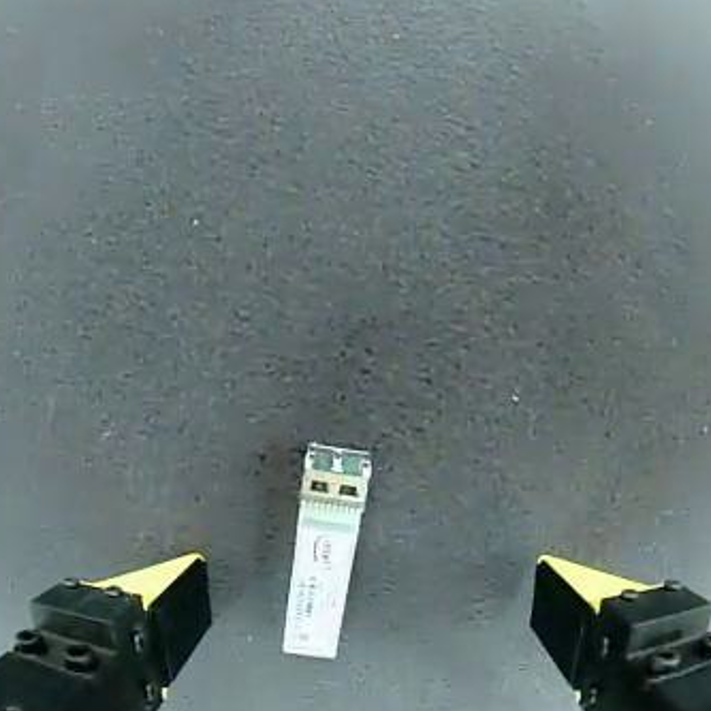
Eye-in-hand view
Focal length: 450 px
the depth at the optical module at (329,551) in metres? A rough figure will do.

The distance between the lens and the optical module at (329,551) is 0.10 metres.

